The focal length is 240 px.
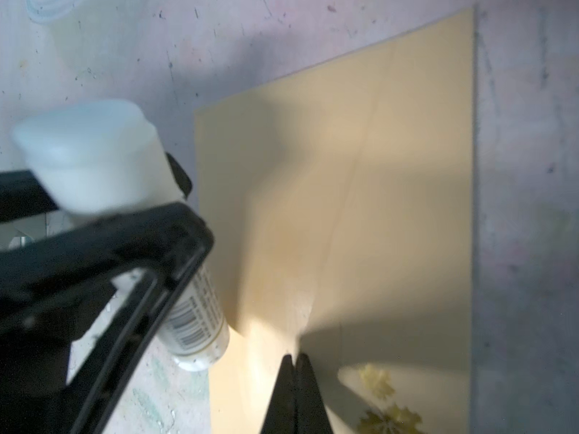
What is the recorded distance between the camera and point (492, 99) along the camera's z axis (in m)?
0.065

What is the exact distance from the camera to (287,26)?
96mm

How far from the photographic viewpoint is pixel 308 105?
0.300 feet

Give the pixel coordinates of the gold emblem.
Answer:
(386, 413)

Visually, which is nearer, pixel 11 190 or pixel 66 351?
pixel 11 190

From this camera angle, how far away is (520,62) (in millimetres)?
62

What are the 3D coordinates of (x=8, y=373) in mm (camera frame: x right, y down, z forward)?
(-84, 44, 72)

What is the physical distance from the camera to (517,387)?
0.208 feet

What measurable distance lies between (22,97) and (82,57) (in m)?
0.133

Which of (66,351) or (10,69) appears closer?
(66,351)

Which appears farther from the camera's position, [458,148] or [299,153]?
[299,153]

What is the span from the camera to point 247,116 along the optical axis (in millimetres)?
107

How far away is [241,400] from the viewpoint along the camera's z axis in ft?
0.375

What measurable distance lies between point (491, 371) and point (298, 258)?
65 mm

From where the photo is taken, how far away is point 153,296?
6.0 centimetres

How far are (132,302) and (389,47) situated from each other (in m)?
0.099

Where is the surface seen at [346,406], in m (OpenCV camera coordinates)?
(0.021, 0.066, 0.087)
